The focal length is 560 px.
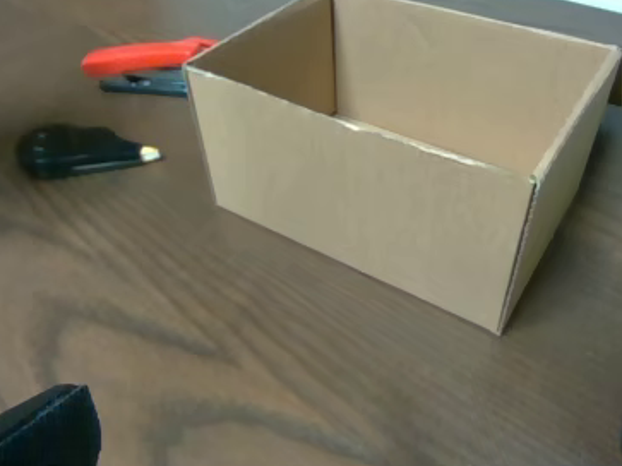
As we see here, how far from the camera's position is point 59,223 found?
0.36m

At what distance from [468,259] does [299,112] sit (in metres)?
0.10

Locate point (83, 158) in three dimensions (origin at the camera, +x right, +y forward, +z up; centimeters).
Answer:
(-15.3, 38.7, 5.1)

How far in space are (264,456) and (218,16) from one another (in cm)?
47.3

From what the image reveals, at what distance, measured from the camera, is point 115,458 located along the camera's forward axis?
0.807 feet

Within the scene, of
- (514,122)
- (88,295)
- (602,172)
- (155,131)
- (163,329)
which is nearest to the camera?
(163,329)

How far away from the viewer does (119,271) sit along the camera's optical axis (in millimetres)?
326

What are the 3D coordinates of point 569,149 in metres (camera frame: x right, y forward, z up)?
(0.118, 0.243, 0.038)

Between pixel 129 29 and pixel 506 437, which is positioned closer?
pixel 506 437

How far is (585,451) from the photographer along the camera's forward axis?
0.749 ft

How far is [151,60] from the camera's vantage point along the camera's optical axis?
0.45 m

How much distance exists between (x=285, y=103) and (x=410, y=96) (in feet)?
0.49

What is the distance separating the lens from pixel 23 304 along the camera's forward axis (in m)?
0.31

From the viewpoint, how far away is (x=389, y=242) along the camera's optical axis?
0.899 feet

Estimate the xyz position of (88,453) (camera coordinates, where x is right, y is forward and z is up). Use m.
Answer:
(-0.038, 0.099, -0.038)

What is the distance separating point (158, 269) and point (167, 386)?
7.7cm

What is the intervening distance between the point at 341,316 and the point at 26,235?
0.670 feet

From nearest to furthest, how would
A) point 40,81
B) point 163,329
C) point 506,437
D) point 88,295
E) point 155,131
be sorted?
point 506,437 < point 163,329 < point 88,295 < point 155,131 < point 40,81

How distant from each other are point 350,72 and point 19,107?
0.27 m

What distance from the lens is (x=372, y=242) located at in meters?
0.28

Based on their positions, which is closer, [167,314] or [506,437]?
[506,437]

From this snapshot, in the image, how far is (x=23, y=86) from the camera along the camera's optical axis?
492mm
